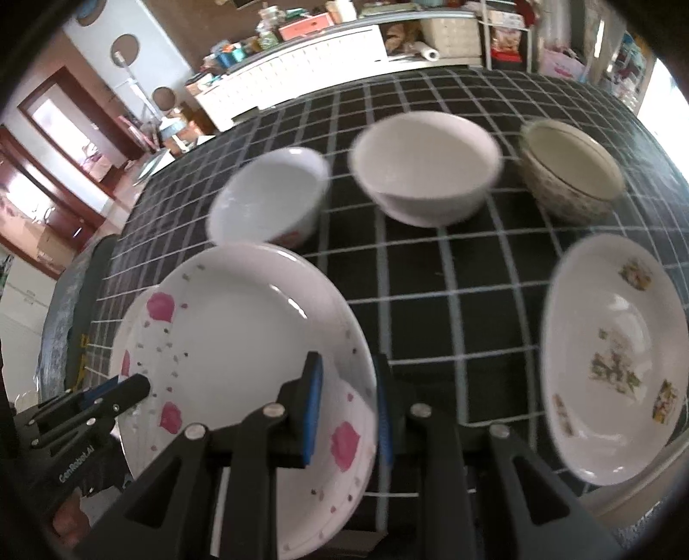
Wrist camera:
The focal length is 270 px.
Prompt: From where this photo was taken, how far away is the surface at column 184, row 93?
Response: It's about 124.0 cm away.

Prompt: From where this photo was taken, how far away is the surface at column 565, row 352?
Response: It's about 12.5 cm away.

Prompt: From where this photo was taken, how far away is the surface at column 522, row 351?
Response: It's about 14.5 cm away.

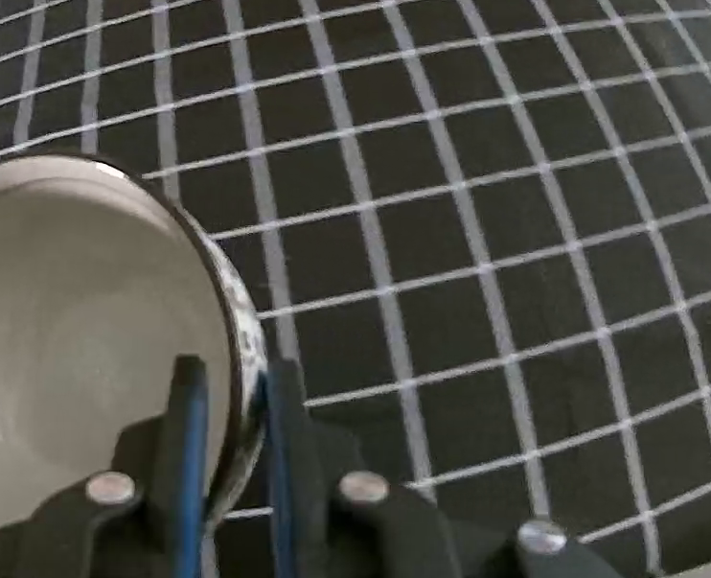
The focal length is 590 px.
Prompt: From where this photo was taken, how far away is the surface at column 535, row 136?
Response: It's about 30.8 cm away.

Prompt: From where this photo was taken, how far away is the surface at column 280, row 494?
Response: It's about 8.7 cm away.

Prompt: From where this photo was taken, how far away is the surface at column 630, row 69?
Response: It's about 32.2 cm away.

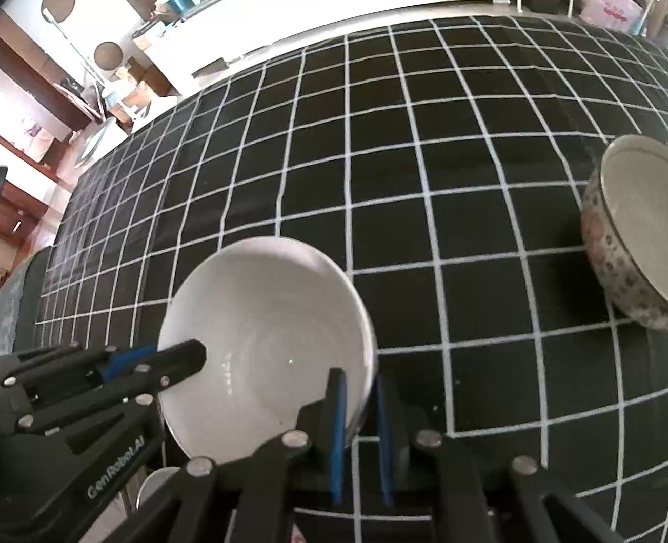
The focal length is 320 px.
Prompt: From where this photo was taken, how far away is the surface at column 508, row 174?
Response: It's about 17.1 cm away.

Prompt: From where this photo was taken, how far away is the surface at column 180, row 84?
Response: It's about 133.9 cm away.

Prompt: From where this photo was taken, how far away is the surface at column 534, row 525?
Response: It's about 3.8 cm away.

